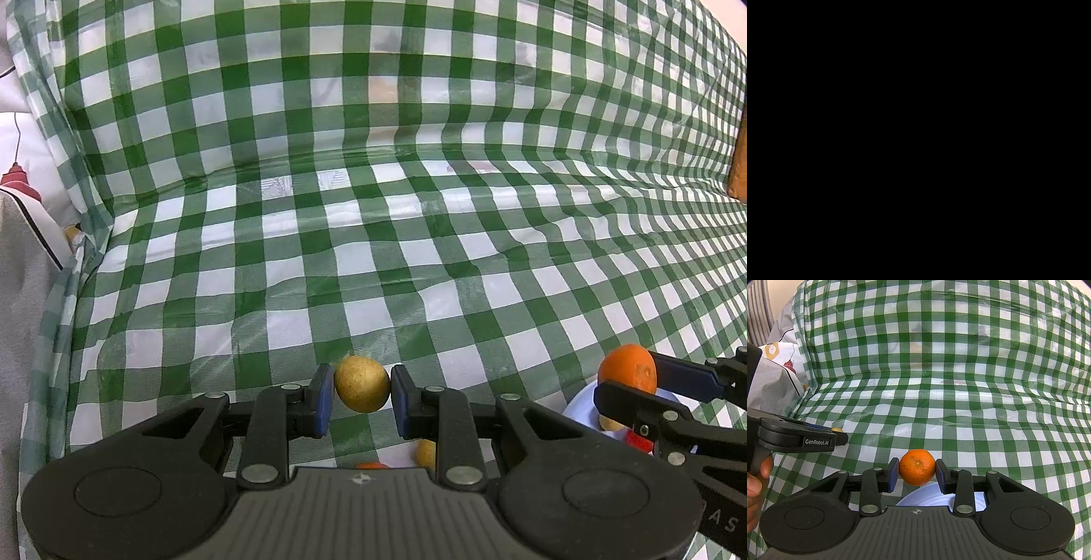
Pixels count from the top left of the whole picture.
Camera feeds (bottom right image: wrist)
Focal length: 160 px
Input: Does the surface at <941, 360> fall at a range of less than 0.8 m from the camera? Answer yes or no.
Output: Yes.
Input: Does the white plate located at <932, 497> fall at a range of less than 0.1 m from the camera? Answer yes or no.
Output: No.
Input: Does the orange located at <917, 467> fall at a range of less than 0.19 m from the camera? Answer yes or no.
Output: Yes.
Input: Does the surface at <928, 293> fall at a range of less than 0.7 m from the camera? Answer yes or no.
Output: Yes.
Input: Does the surface at <795, 336> fall at a range of less than 0.8 m from the camera? Answer yes or no.
Output: Yes.
Input: Does the surface at <984, 419> fall at a range of less than 0.6 m from the camera? Answer yes or no.
Output: Yes.
